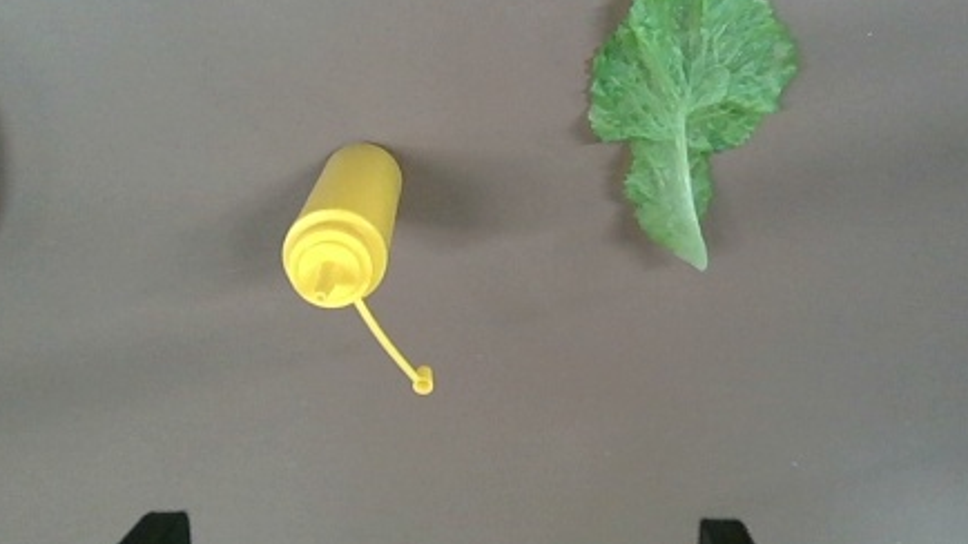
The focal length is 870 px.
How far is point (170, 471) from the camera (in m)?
0.589
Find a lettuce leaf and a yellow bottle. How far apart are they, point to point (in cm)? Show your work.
Lettuce leaf: at (699, 63), depth ≈ 49.7 cm
Yellow bottle: at (337, 241), depth ≈ 38.4 cm
Difference in the image plane ≈ 21.1 cm
Depth difference = 49.7 − 38.4 = 11.3 cm
Distance = √(difference in the image plane² + depth difference²) = √(21.1² + 11.3²) = 23.9 cm
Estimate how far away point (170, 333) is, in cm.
55.5
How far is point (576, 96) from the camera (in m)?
0.519
